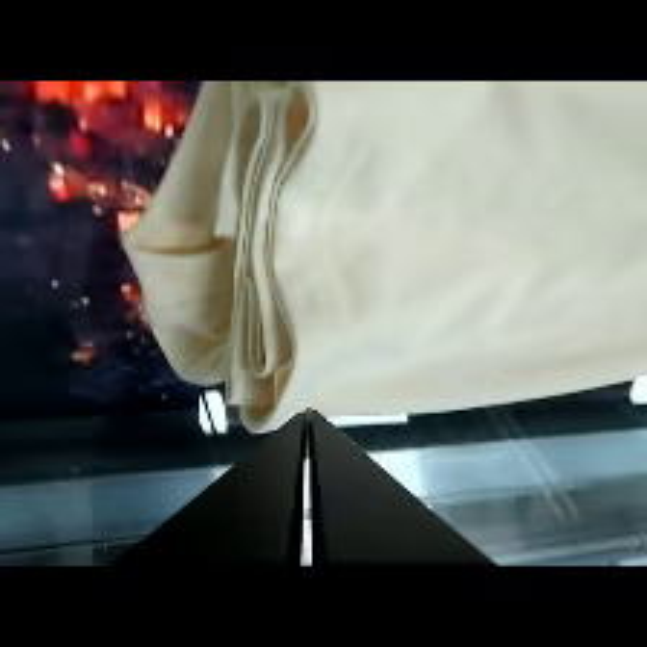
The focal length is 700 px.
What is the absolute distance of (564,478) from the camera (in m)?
0.435

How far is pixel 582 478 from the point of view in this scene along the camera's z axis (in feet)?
1.439

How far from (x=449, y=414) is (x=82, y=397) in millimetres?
195

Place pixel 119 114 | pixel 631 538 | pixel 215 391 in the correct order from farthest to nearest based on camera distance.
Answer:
pixel 631 538, pixel 215 391, pixel 119 114

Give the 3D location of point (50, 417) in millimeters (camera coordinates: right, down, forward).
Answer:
(-119, 40, 330)

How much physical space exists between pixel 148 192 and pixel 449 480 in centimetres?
24.6

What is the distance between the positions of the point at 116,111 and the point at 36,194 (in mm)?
46

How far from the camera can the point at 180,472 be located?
1.200 feet

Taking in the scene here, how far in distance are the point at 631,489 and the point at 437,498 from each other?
142 millimetres

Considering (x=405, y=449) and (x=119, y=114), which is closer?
(x=119, y=114)

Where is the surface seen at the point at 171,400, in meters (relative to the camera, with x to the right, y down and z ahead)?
(-0.064, 0.033, 0.344)

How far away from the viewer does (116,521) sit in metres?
0.368

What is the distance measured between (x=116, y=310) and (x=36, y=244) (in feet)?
0.149

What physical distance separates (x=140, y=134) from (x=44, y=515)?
0.676ft

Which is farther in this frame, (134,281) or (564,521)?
(564,521)

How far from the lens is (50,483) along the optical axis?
34.8 centimetres

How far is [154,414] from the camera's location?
346 millimetres

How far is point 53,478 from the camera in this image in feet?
1.140

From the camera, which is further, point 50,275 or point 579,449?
point 579,449

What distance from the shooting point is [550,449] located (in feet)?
1.372

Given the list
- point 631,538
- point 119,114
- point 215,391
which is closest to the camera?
point 119,114

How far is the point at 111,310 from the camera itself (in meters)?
0.307

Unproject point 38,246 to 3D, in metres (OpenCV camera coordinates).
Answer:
(-0.106, -0.035, 0.281)
